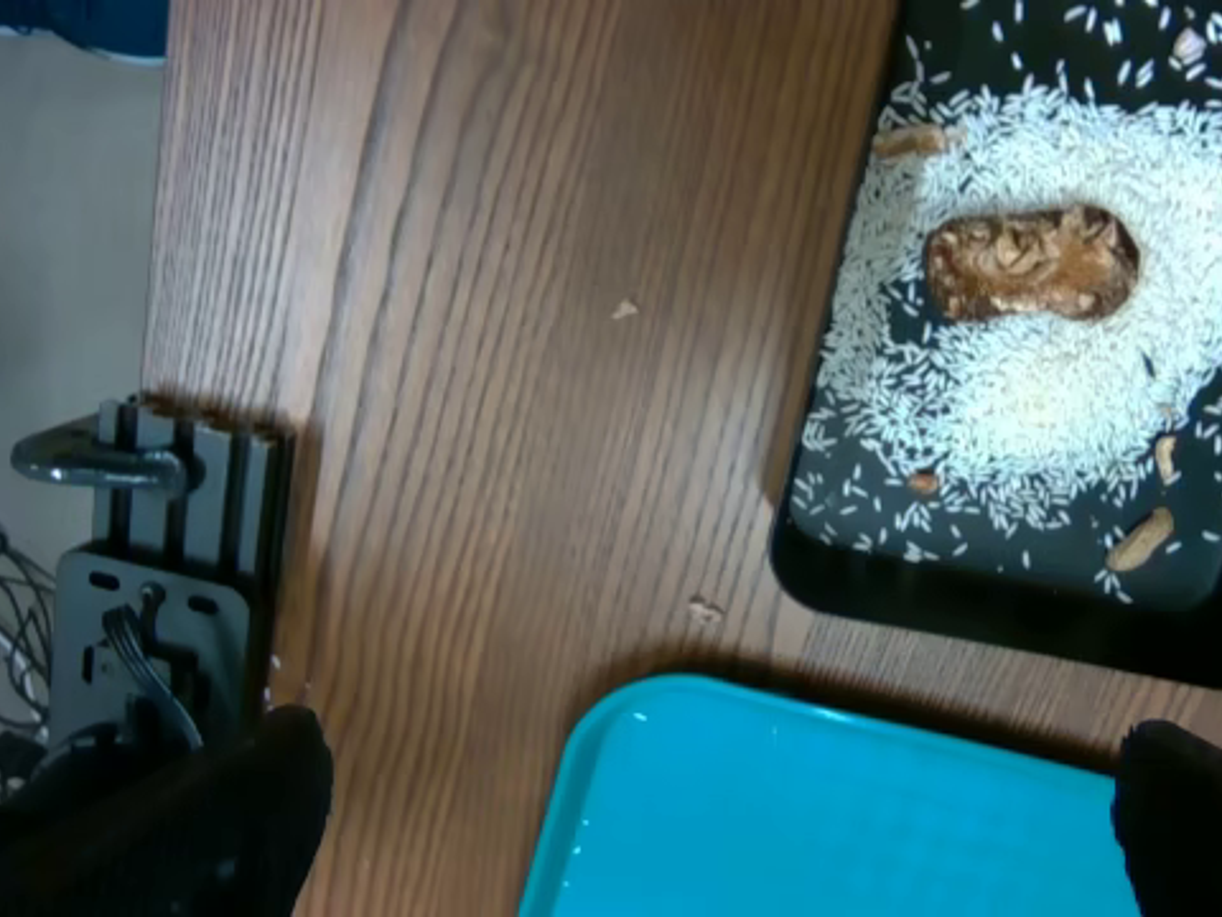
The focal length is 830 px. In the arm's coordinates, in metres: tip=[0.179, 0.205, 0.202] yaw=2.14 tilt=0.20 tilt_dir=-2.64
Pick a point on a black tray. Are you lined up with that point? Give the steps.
Black tray: at (1218, 638)
Where the gripper would land: (716, 404)
Offset right in the picture ≈ 0.188 m
Offset up in the picture ≈ -0.082 m
Picture right, in the arm's axes = (cos(yaw), sin(yaw)) = (cos(2.14), sin(2.14)) = (-0.539, 0.842)
Picture up, in the arm's axes = (-sin(yaw), cos(yaw)) = (-0.842, -0.539)
Move = offset right · picture right + offset up · picture up = 0.188 · (-0.539, 0.842) + (-0.082) · (-0.842, -0.539) = (-0.032, 0.202) m
Goal = tip + move = (0.179, 0.205) + (-0.032, 0.202) = (0.147, 0.407) m
Length of the move = √((-0.032)² + 0.202²) = 0.205 m
Lined up (within 0.02 m)? 0.205 ≥ 0.02, so no
